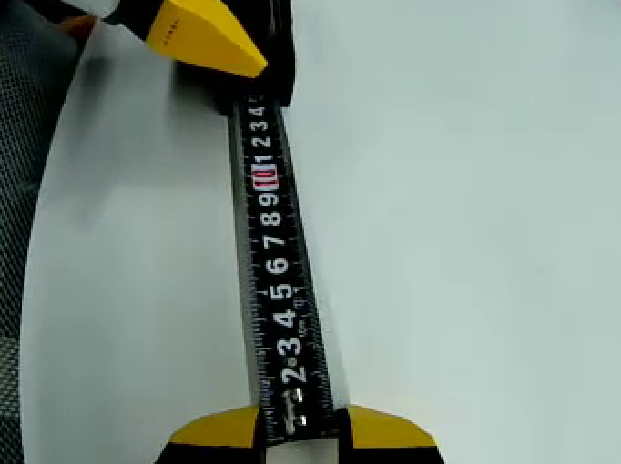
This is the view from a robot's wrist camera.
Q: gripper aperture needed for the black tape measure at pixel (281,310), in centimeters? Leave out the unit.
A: 2.2
